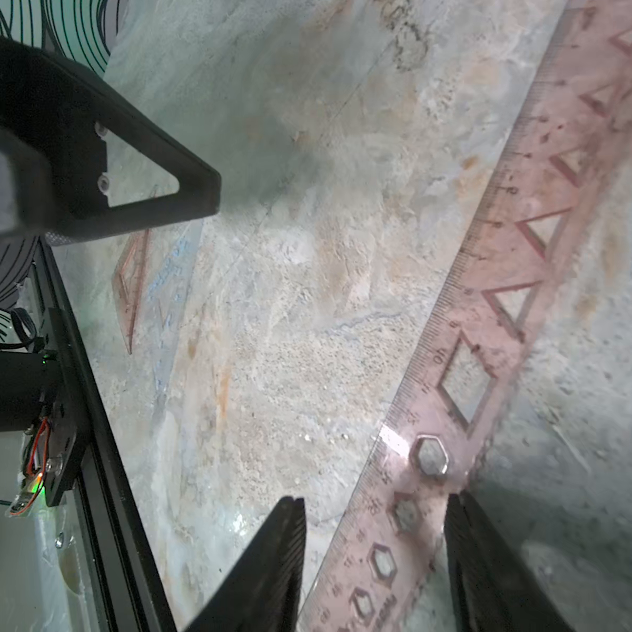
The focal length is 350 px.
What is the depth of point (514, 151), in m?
0.102
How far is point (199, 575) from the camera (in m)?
0.163
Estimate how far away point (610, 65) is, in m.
0.091
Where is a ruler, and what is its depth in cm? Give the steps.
Pixel: (614, 47)
Opposite edges: (441, 292), (537, 334)
Size in pixels = √((537 - 441)² + (334 - 292)²) = 105 px
Physical size ≈ 2.9 cm
Depth = focal length × physical size / size in pixels = 350 × 2.9 / 105 = 9.7 cm
